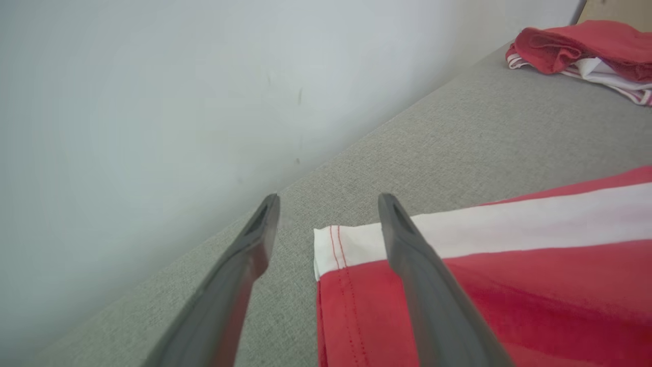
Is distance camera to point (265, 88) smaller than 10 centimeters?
No.
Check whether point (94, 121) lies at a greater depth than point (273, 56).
No.
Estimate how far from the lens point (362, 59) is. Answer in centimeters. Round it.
About 37 centimeters.
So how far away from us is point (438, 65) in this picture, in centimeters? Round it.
About 49 centimeters.
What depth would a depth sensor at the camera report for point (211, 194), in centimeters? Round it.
About 34 centimeters.
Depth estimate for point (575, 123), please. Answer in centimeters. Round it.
About 25 centimeters.
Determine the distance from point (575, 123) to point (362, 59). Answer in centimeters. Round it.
About 28 centimeters.
